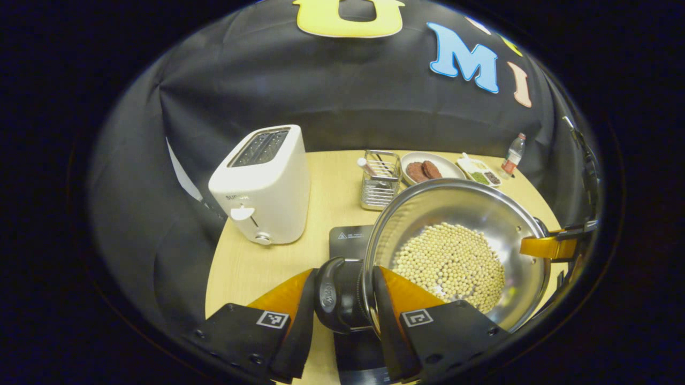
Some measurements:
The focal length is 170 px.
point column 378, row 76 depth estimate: 15.7 in
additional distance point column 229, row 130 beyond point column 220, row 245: 7.0 in
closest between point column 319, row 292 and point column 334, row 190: point column 319, row 292
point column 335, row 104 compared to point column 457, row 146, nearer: point column 335, row 104
